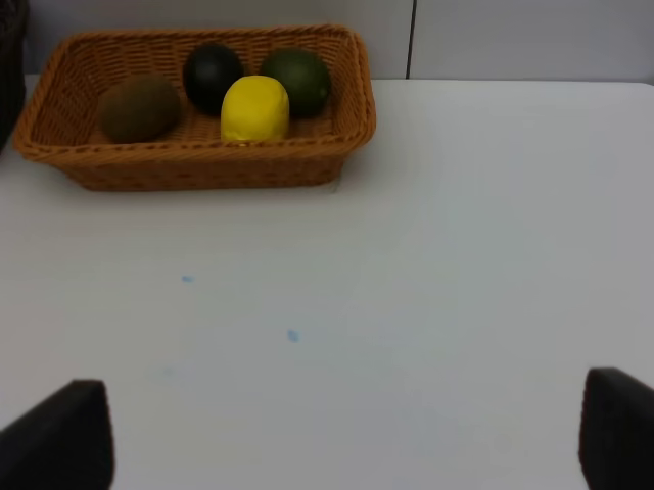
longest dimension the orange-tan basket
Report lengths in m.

0.290

